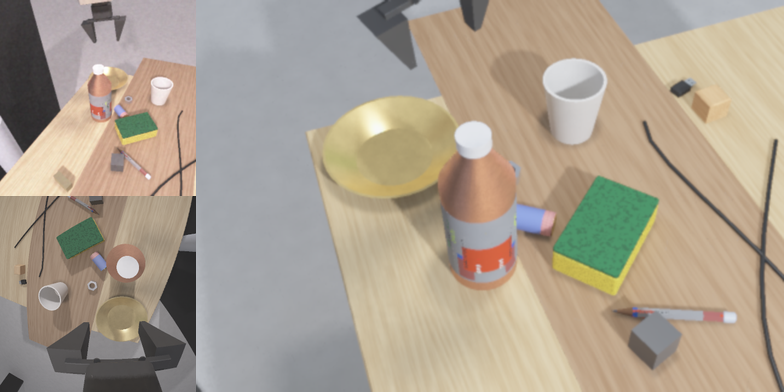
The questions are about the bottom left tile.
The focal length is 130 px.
The pencil at (x=82, y=203) is on the left or the right of the end effector?
Answer:
Hmm, left.
Relative to the hand, does the plate at (x=120, y=318) fall on the left or right?
Answer:
Looks like right.
which way to nudge the arm for the cube at (x=96, y=197), left or right
Answer:
left
Q: fingertip offset to the bottle at (x=125, y=263) in gripper frame in millimeters?
Answer:
16 mm to the right, 71 mm up and 41 mm forward in the gripper frame.
